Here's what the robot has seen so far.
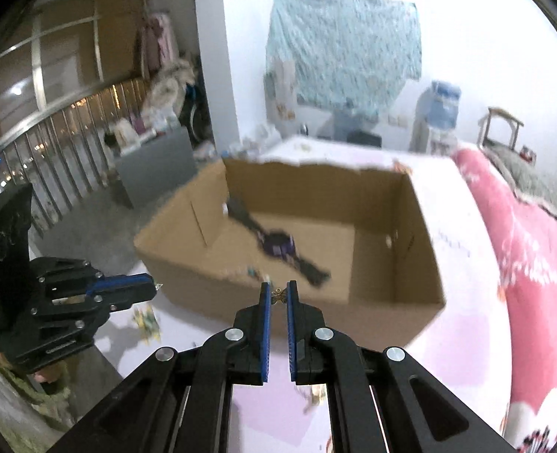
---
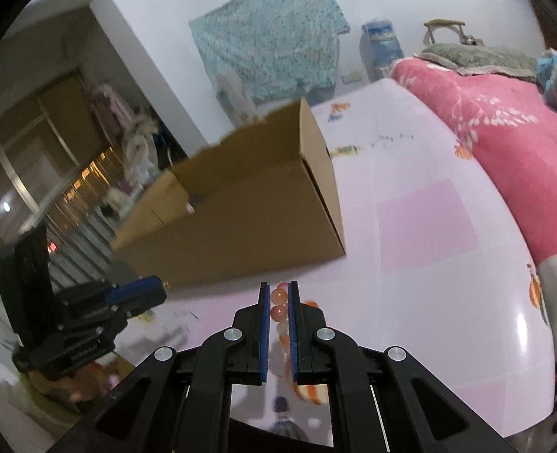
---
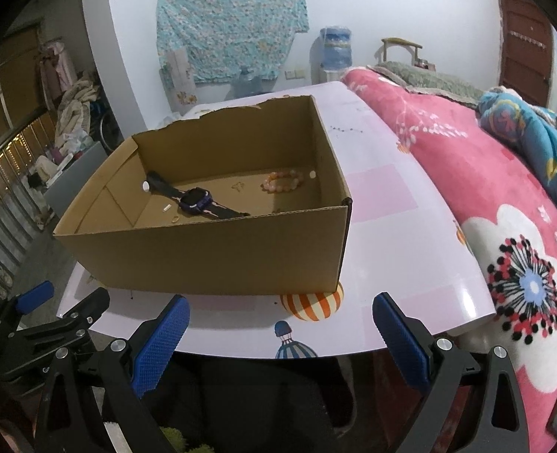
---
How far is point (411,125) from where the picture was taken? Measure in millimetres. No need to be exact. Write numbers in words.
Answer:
three hundred twenty-six millimetres
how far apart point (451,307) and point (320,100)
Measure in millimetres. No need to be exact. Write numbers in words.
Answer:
five hundred twenty-six millimetres
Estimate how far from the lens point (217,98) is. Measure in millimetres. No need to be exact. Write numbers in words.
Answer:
one thousand seven hundred forty-six millimetres
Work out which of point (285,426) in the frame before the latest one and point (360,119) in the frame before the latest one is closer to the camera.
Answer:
point (285,426) in the frame before the latest one
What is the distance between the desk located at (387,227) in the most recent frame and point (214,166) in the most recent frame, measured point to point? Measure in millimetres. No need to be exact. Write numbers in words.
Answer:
two hundred fifty-two millimetres
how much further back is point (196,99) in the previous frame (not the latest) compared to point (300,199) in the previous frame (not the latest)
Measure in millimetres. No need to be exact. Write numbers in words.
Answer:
one thousand three hundred ninety-two millimetres
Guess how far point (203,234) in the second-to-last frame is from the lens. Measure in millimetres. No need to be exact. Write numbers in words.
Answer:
one hundred ninety-four millimetres
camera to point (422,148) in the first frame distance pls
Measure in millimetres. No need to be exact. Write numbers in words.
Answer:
one thousand four hundred fifteen millimetres
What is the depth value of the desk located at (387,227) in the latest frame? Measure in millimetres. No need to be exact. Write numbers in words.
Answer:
two hundred nineteen millimetres
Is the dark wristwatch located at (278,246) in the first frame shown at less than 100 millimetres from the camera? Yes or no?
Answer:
no
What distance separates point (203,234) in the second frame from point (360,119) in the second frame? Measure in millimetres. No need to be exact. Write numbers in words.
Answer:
three hundred seventy-one millimetres
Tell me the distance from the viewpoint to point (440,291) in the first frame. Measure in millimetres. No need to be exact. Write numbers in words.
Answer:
one hundred twenty-one millimetres
